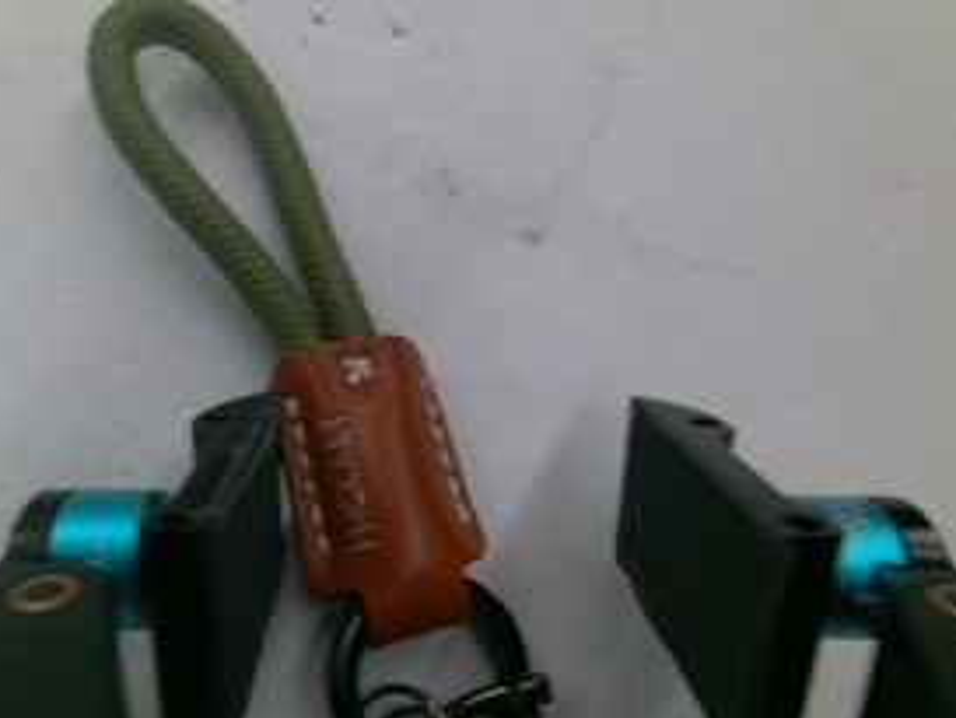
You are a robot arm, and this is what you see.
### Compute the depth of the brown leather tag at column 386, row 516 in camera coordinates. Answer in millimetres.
Somewhere near 97 mm.

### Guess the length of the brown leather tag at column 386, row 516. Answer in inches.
close to 1.6 in

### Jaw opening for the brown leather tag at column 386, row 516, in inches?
About 0.9 in.

